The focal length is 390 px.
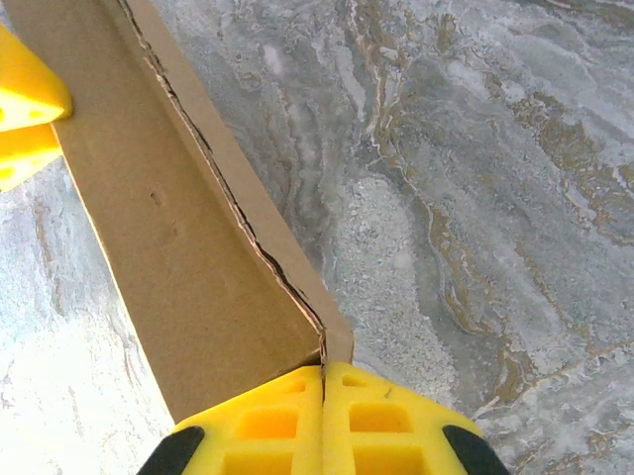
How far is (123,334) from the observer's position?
307 mm

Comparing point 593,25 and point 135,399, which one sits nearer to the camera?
point 593,25

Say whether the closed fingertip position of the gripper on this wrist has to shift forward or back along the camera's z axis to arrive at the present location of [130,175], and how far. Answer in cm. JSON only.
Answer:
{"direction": "forward", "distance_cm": 3.8}

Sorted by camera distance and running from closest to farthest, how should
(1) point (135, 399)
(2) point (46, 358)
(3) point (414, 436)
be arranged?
1. (3) point (414, 436)
2. (1) point (135, 399)
3. (2) point (46, 358)

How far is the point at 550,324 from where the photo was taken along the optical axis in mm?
223

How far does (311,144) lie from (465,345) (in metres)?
0.18

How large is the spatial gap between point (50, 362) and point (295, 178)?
25.9cm

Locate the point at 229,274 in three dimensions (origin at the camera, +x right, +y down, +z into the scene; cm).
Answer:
(-2.5, 1.0, 10.8)

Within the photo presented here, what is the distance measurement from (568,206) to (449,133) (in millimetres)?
87

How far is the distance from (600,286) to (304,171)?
0.662 ft

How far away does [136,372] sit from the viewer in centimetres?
29.6

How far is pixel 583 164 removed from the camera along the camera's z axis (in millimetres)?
235

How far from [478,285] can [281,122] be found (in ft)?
0.62

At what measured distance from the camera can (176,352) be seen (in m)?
0.11

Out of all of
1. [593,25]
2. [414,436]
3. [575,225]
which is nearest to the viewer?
[414,436]

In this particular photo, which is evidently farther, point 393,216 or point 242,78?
point 242,78

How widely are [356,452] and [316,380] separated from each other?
24mm

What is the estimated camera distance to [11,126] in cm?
14.2

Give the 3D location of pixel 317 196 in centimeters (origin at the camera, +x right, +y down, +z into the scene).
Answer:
(-0.1, -3.0, 28.3)

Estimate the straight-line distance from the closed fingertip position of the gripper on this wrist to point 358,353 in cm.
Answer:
16.4

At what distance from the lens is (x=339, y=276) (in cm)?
26.5

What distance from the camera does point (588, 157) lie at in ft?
0.77

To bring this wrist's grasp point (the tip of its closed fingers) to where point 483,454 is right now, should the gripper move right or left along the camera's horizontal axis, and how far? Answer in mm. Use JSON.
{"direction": "right", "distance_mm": 23}

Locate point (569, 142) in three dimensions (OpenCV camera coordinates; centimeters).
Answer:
(15.8, -6.0, 24.1)

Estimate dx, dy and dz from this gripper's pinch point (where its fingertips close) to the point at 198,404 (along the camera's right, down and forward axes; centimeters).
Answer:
(-3.3, 0.8, 0.8)

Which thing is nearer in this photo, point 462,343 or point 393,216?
point 462,343

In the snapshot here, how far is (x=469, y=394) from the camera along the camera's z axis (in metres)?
0.23
